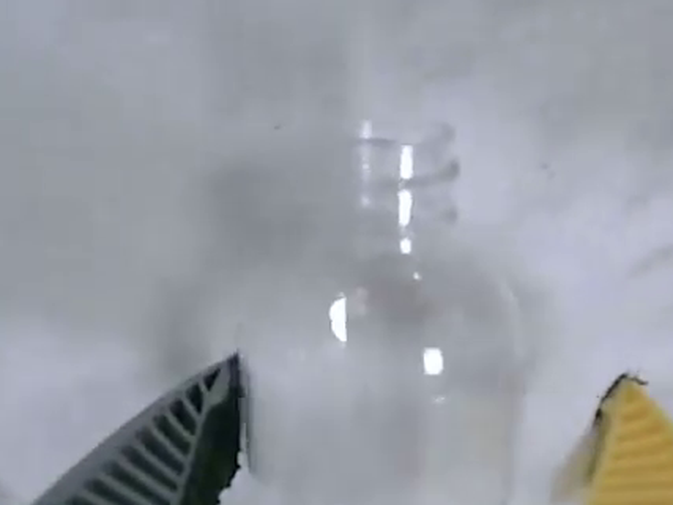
- is the uncapped bottle at <399, 288> further away than 2 in from cam
- yes
- Estimate depth: the spot at <293, 390>. No need to be exact. Tell me briefly.
- Depth: 5 in.
- Estimate the camera's range to the spot at <147, 387>. No need to be exact. Tell me briefly.
- Somewhere near 5 in.
- As seen in the photo, which lies farther from the camera: the spot at <541, 450> or the spot at <535, 57>? Answer in a sentence.
- The spot at <541, 450> sits farther back.
- Depth of the spot at <349, 11> from the viewer? No need to be exact. Answer in a sentence.
- The depth is 5 in.
- What depth would a depth sensor at the camera report for the spot at <416, 256>? No need to be exact. Tell me briefly.
- Around 5 in.
- Please tell me the depth of the spot at <401, 103> as seen from the camera. No need to be exact. Answer in a sentence.
- The spot at <401, 103> sits about 5 in away.
